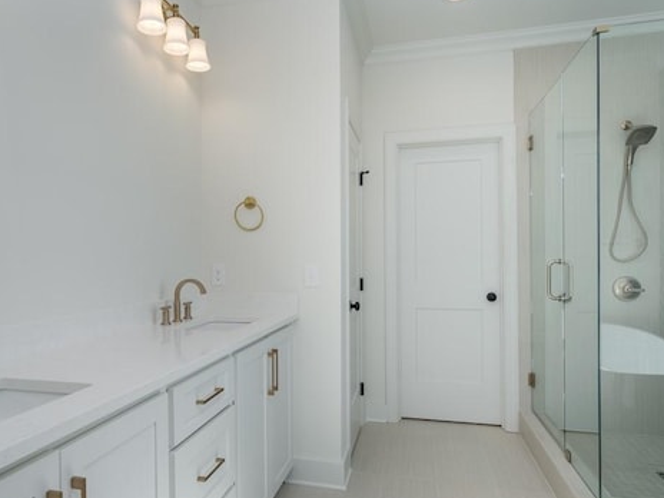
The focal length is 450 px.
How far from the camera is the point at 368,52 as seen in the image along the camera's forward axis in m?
3.23

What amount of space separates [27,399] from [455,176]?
2913 mm

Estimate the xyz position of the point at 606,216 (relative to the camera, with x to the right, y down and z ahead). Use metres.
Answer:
(1.26, -0.15, 2.20)

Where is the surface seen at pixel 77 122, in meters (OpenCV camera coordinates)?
(-0.92, -0.46, 1.54)

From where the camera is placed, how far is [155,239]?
2.02 meters

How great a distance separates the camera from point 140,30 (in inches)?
70.8

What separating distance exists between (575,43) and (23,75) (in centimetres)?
321

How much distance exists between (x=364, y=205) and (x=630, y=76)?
1624 mm

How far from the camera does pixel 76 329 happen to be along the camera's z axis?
1.50 meters

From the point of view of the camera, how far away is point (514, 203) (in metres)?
3.15

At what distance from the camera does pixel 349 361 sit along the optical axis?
2566 mm

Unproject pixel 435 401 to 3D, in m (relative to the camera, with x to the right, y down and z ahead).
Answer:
(0.74, 1.10, 3.30)

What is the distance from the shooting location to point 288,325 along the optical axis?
2.23 meters

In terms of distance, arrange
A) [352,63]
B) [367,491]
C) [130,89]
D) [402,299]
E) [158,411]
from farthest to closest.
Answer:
[402,299]
[352,63]
[367,491]
[130,89]
[158,411]

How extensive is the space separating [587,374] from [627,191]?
2.99ft

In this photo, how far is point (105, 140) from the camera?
168 cm

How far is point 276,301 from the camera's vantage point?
2.37 metres

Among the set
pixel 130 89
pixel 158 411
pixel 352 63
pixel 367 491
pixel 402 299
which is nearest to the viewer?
pixel 158 411

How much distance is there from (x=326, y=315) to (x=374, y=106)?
1.72m

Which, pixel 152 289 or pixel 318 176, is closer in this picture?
pixel 152 289

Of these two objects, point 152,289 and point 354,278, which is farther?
point 354,278

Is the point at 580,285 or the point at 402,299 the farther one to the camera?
the point at 402,299

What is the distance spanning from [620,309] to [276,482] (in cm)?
179
